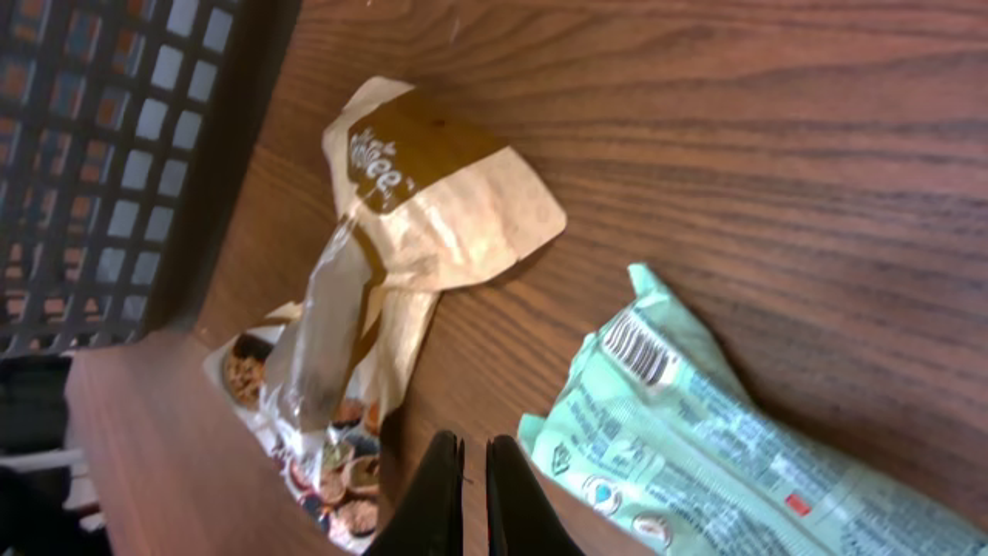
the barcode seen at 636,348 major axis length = 22mm.
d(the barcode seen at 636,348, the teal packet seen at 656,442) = 29mm.
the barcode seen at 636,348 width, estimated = 13mm.
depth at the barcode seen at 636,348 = 162mm.
